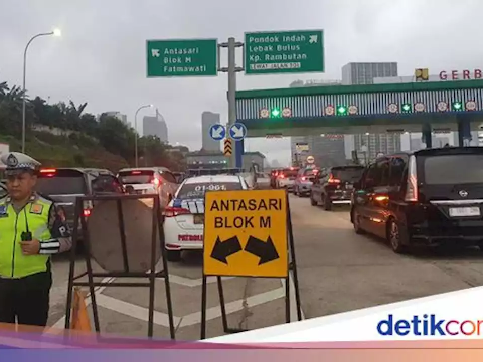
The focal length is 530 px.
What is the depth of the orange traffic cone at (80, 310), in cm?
391.2
